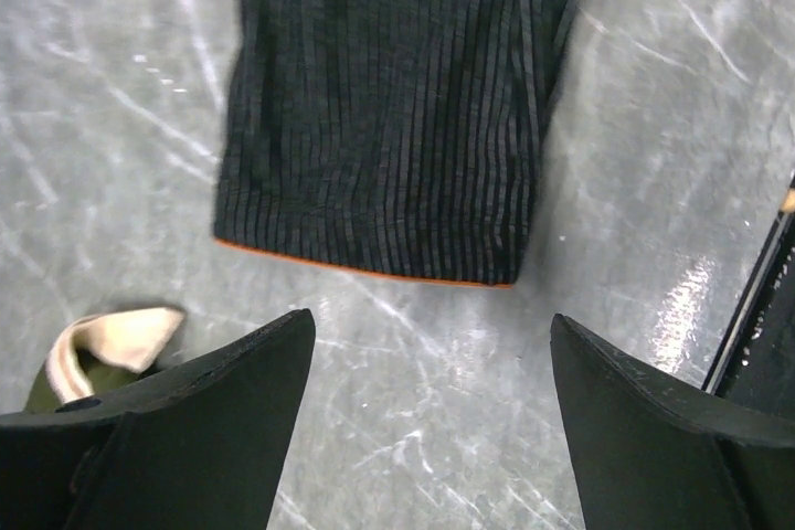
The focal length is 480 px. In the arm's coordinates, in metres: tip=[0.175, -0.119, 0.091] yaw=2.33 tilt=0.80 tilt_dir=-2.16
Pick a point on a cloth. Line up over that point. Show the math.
Cloth: pixel (391, 99)
Where the gripper would land: (477, 286)
Error right in the picture ~ -0.038 m
Error up in the picture ~ 0.085 m
Picture right, in the arm's axes = (cos(yaw), sin(yaw)) = (cos(2.33), sin(2.33)) = (-0.688, 0.725)
Picture up, in the arm's axes = (-sin(yaw), cos(yaw)) = (-0.725, -0.688)
Move = error right * picture right + error up * picture up = -0.038 * (-0.688, 0.725) + 0.085 * (-0.725, -0.688) = (-0.035, -0.086) m
Goal = tip + move = (0.175, -0.119) + (-0.035, -0.086) = (0.140, -0.205) m
Length of the move = sqrt((-0.035)**2 + (-0.086)**2) = 0.093 m
Lined up already (within 0.02 m)? 0.093 >= 0.02, so no
